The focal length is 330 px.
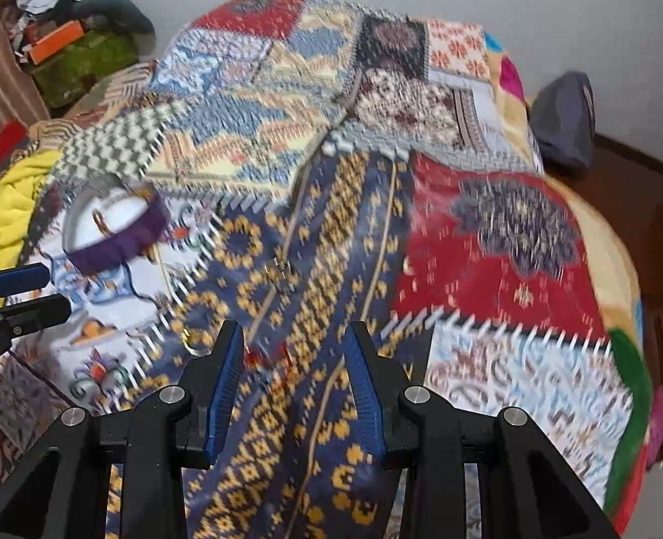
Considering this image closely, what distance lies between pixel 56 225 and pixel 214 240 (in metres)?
0.19

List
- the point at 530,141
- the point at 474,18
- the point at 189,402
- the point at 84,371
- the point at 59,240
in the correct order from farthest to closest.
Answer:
1. the point at 474,18
2. the point at 530,141
3. the point at 59,240
4. the point at 84,371
5. the point at 189,402

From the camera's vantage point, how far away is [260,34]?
55.4 cm

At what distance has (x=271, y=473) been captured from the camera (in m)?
0.16

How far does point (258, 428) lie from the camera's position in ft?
0.58

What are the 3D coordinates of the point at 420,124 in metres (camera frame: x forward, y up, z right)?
(0.453, 0.212, 0.137)

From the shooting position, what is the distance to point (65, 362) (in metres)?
0.18

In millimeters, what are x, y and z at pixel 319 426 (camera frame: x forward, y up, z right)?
(161, -82, -4)

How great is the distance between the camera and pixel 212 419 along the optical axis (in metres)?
0.07

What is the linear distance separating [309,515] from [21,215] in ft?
1.98

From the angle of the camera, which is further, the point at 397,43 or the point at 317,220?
the point at 397,43

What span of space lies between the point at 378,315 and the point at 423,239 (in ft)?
0.23

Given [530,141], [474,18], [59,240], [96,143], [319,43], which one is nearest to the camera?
[59,240]

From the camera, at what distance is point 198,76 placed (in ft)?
1.68

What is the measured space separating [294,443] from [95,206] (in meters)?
0.27

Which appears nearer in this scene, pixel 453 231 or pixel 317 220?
pixel 453 231

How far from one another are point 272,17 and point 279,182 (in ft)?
1.88

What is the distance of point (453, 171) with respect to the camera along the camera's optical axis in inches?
10.66

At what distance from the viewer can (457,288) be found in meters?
0.18

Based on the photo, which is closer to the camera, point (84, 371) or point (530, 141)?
point (84, 371)

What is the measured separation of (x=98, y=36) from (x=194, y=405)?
1.80 m

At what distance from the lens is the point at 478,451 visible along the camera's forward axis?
69 millimetres

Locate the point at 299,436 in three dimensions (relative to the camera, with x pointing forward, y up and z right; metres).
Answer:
(0.165, -0.091, -0.015)
